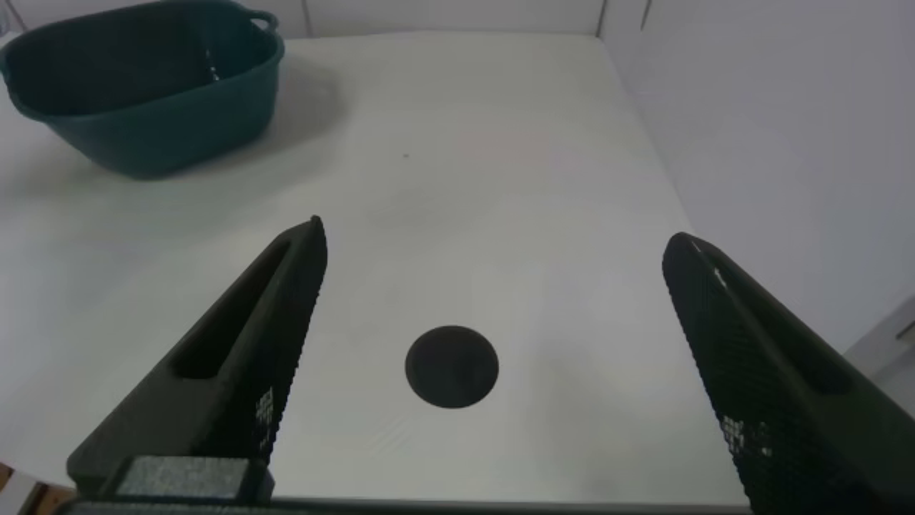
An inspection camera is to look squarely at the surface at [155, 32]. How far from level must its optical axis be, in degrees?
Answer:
11
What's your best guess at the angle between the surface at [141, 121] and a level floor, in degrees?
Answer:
73
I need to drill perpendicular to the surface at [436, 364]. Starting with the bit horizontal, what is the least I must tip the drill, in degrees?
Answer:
90
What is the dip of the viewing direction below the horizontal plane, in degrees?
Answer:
46
